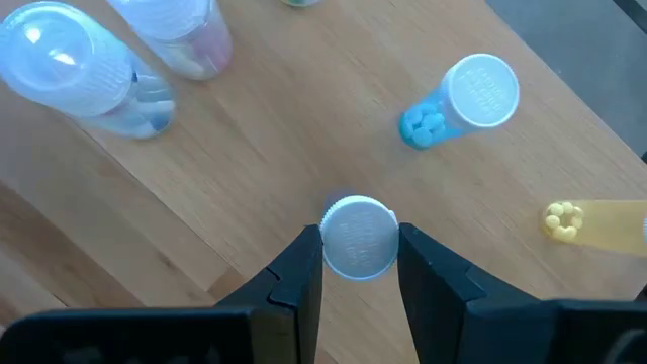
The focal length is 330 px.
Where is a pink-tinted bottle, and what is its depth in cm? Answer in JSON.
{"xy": [178, 36], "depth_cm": 11.6}
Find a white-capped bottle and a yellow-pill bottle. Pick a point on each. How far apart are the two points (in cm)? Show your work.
White-capped bottle: at (358, 238), depth ≈ 10.2 cm
Yellow-pill bottle: at (596, 224), depth ≈ 15.3 cm
Difference across the image ≈ 11.7 cm
Depth difference = 15.3 - 10.2 = 5.1 cm
Total distance = √(difference across the image² + depth difference²) = √(11.7² + 5.1²) = 12.8 cm
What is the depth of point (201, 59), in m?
0.138
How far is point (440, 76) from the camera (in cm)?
17.8
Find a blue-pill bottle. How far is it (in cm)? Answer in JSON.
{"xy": [467, 101], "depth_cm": 10.9}
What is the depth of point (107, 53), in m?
0.103
